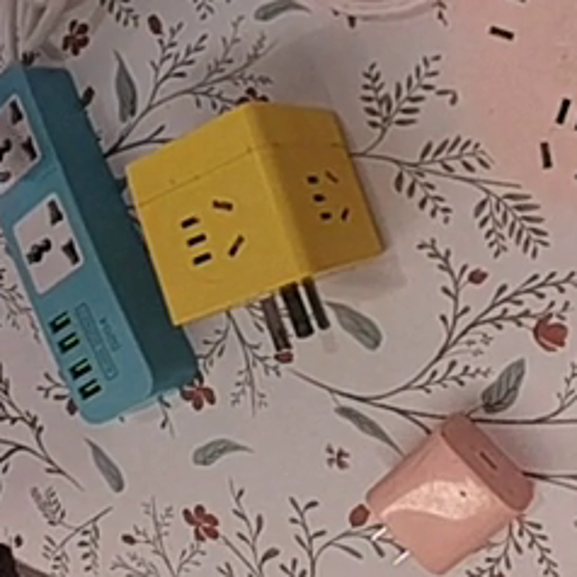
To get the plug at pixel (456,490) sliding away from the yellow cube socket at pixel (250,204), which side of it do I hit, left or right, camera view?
Left
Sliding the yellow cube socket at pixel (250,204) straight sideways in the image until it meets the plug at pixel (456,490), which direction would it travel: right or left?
Right
